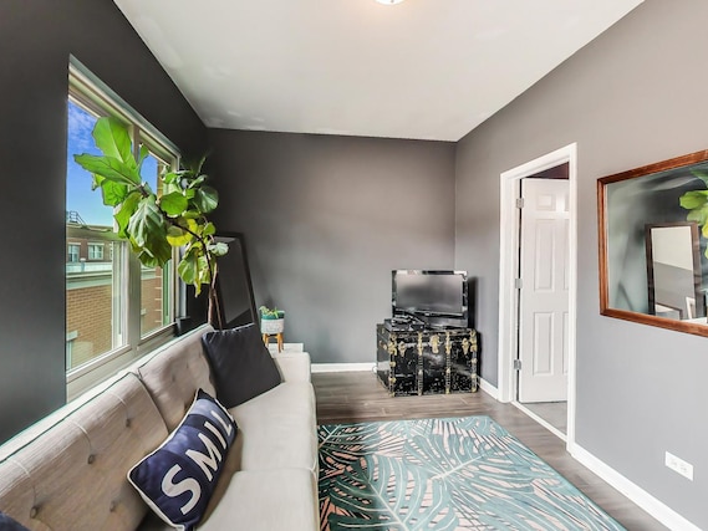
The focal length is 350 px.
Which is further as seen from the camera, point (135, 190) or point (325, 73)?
point (325, 73)

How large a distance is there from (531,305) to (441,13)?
2.55 meters

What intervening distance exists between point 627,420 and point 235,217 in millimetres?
3818

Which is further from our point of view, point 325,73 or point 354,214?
point 354,214

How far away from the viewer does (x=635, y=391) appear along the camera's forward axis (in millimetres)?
2025

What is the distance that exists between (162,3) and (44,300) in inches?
67.6

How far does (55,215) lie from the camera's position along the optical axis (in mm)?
1522

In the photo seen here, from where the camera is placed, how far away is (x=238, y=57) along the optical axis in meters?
2.52

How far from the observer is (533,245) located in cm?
338

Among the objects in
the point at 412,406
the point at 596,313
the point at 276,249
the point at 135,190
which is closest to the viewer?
the point at 135,190

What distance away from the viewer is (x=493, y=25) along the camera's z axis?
214 cm

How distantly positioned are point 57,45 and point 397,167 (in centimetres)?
327

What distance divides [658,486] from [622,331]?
807 millimetres

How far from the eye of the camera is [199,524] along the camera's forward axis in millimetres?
1154

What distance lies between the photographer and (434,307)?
12.4 feet

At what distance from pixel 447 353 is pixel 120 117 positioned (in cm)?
333

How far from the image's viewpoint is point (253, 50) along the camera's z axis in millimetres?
2421

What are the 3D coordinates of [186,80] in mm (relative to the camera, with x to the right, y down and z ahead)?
(-1368, -1507, 2854)

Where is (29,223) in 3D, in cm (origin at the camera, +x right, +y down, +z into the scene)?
(-127, -17, 137)

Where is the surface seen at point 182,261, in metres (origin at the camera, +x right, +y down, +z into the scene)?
(-1.35, -0.03, 2.76)

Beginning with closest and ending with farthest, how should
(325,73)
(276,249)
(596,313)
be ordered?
(596,313), (325,73), (276,249)

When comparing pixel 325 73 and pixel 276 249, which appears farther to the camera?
pixel 276 249

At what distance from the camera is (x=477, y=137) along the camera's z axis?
12.6 ft
